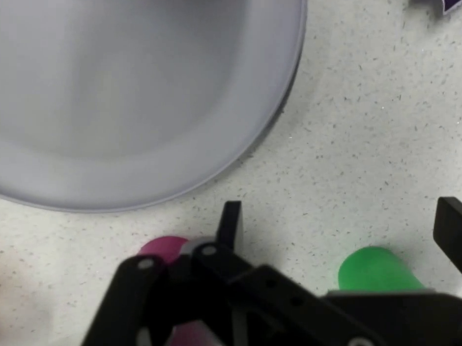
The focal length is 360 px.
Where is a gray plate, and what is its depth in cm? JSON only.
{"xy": [125, 123], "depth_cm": 23.7}
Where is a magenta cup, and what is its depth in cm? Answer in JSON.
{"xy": [164, 247], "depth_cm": 26.6}
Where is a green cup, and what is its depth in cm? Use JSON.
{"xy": [374, 270], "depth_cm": 28.7}
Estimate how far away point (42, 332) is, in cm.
30.4
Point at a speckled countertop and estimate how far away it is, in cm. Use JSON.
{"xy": [352, 161], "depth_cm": 27.6}
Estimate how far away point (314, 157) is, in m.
0.27
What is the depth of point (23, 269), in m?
0.28
